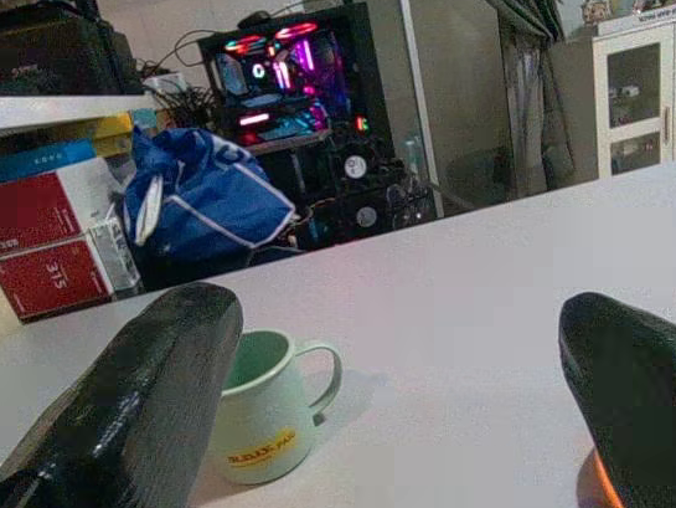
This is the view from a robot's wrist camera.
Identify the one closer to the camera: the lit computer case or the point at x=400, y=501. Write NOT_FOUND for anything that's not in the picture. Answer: the point at x=400, y=501
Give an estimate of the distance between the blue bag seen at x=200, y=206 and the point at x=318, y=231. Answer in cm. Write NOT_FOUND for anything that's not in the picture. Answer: ~29.6 cm
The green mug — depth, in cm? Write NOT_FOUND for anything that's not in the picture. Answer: ~31.8 cm
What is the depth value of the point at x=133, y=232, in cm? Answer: ~81.7 cm
